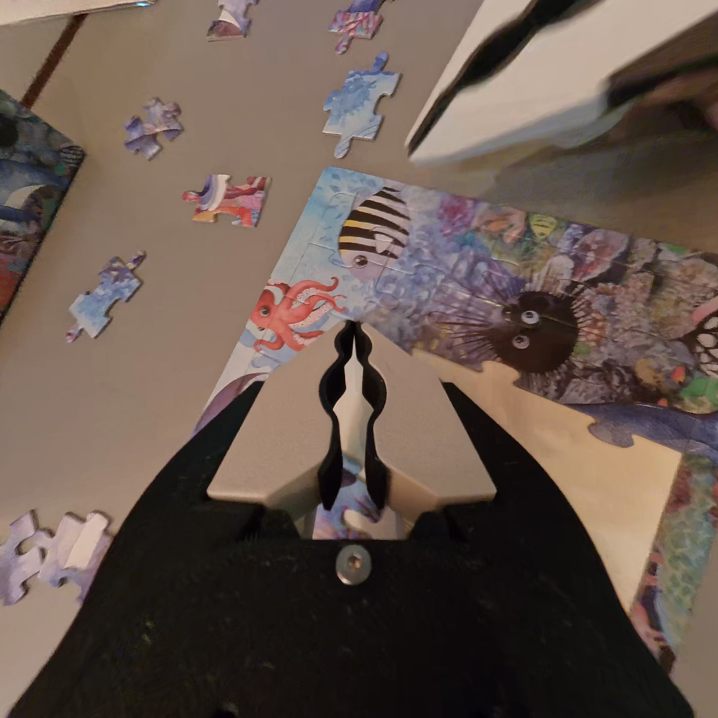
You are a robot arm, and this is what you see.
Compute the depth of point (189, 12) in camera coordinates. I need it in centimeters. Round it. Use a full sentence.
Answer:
In this image, the depth of point (189, 12) is roughly 24 cm.
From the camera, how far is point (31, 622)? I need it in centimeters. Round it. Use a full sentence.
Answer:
Point (31, 622) sits 16 cm from the camera.
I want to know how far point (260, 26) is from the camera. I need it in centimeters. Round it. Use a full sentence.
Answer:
Point (260, 26) sits 22 cm from the camera.
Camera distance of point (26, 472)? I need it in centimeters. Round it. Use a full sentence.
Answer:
Measured from the camera, point (26, 472) is 18 cm away.
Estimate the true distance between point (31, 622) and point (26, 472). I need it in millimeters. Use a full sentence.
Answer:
The actual distance between point (31, 622) and point (26, 472) is close to 81 mm.
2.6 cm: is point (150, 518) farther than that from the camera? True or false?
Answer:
true
